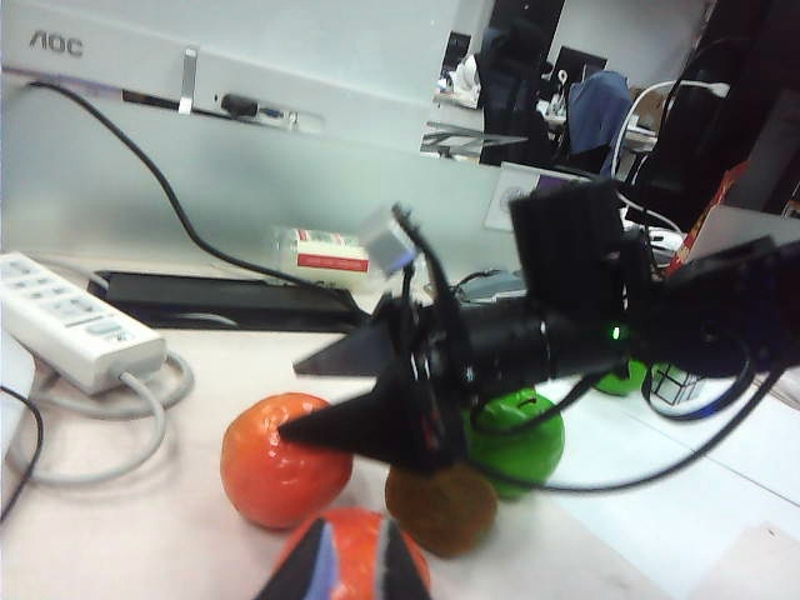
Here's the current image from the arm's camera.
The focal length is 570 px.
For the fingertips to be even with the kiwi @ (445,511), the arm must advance 16.7cm.
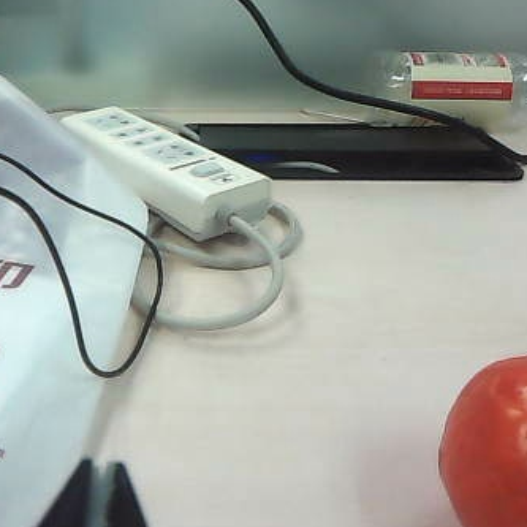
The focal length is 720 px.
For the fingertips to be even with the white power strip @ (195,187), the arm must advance 32.5cm.
